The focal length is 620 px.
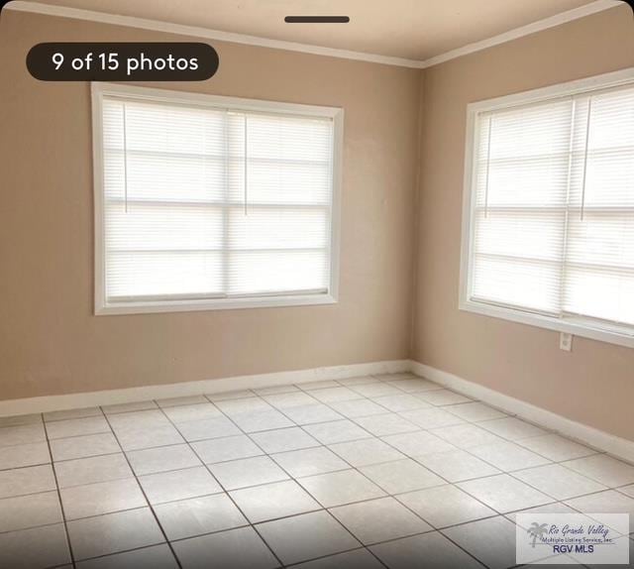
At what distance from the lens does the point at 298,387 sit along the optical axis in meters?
4.67

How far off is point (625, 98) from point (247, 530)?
293 cm

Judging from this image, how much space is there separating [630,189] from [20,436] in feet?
12.0

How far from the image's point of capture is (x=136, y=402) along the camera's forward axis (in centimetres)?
420

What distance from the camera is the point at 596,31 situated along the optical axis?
3.51 m

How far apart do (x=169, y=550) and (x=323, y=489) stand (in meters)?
0.82

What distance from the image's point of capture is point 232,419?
12.9 ft

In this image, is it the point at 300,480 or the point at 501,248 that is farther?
the point at 501,248

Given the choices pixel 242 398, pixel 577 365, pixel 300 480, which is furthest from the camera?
pixel 242 398

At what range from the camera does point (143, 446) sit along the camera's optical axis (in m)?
3.45

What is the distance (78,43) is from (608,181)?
128 inches

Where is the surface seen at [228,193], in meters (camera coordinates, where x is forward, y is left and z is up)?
(4.41, 0.63, 0.64)

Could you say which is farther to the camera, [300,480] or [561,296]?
[561,296]

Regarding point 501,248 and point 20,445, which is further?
point 501,248

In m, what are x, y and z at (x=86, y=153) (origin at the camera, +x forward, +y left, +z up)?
(3.94, 1.45, 0.83)

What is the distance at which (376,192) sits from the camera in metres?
4.90

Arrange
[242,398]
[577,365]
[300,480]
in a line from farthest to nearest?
[242,398] > [577,365] > [300,480]

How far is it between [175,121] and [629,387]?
323 centimetres

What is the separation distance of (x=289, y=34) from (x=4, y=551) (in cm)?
343

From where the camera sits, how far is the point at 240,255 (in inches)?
178

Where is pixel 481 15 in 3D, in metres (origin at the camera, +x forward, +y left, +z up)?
(3.78, -1.00, 1.63)

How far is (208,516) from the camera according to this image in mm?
2648

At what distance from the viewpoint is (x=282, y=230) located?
182 inches
